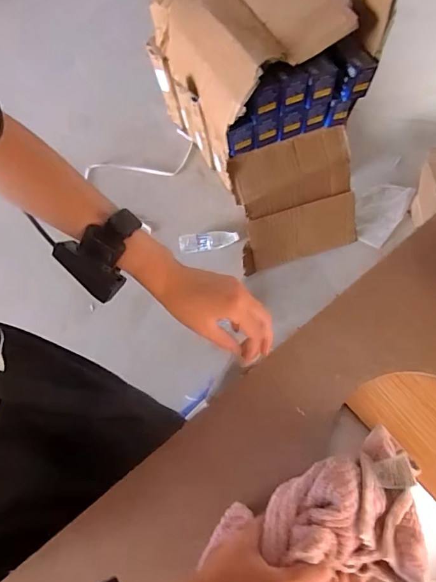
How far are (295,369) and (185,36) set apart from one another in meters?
1.168

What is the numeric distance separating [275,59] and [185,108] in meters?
0.609

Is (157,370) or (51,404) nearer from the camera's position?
(51,404)

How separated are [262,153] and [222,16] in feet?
1.376

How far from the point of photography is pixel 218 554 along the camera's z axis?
34.3 centimetres

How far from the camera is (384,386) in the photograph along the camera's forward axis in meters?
0.435

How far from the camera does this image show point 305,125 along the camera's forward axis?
123.6cm

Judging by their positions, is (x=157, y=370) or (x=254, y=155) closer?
(x=254, y=155)

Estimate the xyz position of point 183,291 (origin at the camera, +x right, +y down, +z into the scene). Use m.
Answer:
(-0.032, 0.000, 0.395)

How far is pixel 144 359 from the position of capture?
5.004ft

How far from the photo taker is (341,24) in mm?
1073

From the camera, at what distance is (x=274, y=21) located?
1250 millimetres

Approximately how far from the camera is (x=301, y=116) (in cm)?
120.5

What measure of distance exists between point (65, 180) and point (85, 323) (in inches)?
46.27

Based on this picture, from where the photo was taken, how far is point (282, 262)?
4.630ft

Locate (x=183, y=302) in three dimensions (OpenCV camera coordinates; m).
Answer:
(-0.032, 0.011, 0.396)

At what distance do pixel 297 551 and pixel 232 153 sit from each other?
3.636 feet

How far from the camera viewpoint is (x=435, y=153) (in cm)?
117.1

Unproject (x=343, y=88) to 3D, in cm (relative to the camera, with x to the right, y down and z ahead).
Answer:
(36.5, -58.2, 114.6)

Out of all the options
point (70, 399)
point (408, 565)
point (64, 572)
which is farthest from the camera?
point (70, 399)

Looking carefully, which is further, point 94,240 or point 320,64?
point 320,64

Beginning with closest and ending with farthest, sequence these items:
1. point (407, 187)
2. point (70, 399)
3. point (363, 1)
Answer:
point (70, 399), point (363, 1), point (407, 187)

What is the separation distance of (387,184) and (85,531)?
148.1cm
